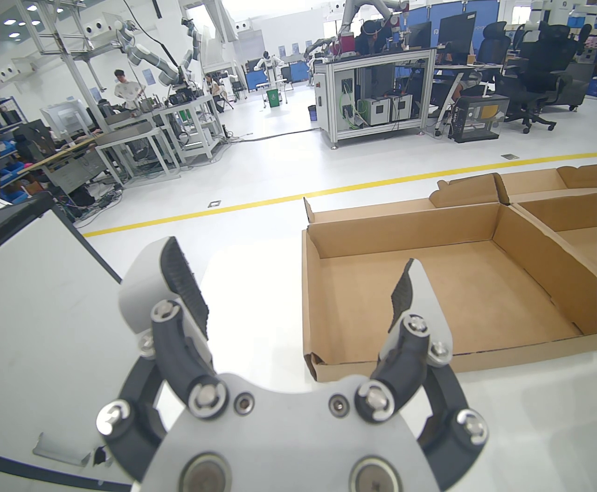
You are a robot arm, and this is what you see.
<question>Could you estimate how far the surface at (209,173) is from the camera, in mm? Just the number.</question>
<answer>3018</answer>
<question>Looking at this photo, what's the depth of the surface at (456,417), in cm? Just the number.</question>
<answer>6.2</answer>
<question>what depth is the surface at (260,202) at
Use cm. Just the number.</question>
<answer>218.6</answer>
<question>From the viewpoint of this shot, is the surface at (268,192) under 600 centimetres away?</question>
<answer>yes</answer>
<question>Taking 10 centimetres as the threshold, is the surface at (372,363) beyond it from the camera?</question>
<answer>yes</answer>
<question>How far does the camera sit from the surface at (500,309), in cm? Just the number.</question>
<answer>26.6</answer>
